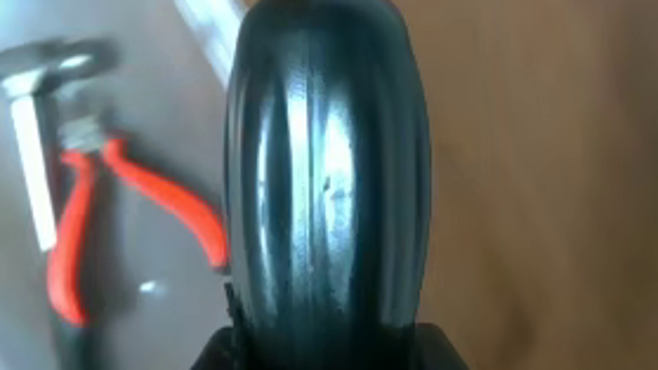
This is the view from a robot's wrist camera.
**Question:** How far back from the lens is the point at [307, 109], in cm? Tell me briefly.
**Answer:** The z-distance from the camera to the point at [307, 109] is 7.8 cm.

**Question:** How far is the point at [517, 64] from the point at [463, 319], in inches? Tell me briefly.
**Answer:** distance from the point at [517, 64] to the point at [463, 319] is roughly 5.1 in

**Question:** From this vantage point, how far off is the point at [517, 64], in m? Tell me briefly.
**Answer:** Seen from the camera, the point at [517, 64] lies at a depth of 0.370 m.

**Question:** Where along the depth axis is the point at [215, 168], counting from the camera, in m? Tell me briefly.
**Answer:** In camera coordinates, the point at [215, 168] has a depth of 0.356 m.

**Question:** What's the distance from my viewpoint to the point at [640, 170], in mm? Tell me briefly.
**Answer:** The point at [640, 170] has a depth from the camera of 388 mm.

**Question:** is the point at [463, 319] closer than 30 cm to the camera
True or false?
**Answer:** False

